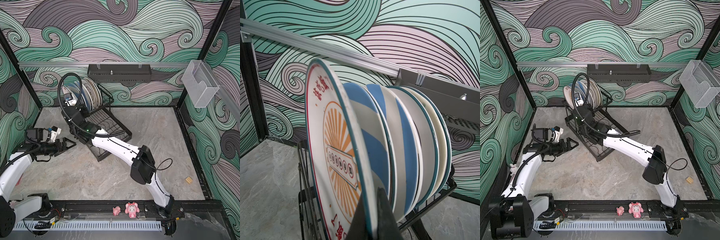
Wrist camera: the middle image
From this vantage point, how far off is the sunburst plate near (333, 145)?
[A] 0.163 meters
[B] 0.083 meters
A
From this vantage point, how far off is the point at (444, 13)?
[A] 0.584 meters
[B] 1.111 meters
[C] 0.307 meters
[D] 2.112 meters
C
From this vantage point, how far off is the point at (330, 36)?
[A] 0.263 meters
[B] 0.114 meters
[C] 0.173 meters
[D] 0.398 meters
D
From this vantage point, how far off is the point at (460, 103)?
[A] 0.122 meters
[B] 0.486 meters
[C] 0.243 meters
C
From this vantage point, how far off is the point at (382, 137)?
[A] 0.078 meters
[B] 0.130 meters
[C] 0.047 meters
B
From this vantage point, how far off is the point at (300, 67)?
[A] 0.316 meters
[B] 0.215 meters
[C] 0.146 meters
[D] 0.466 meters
D
